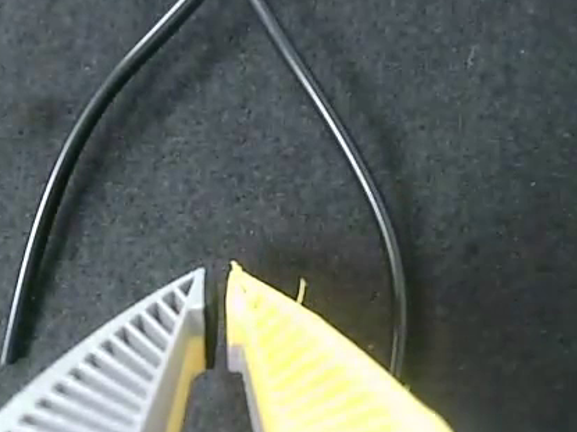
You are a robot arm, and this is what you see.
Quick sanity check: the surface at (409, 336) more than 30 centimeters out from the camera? No.
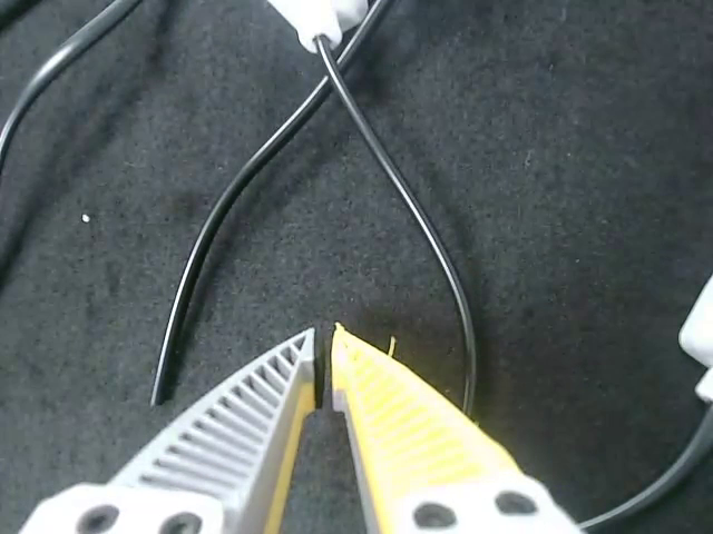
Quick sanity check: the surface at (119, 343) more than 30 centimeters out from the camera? No.
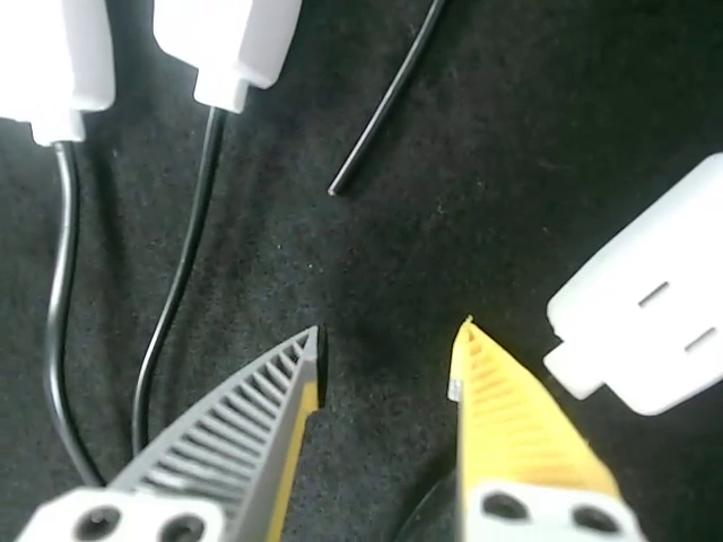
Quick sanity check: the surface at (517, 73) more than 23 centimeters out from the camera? No.
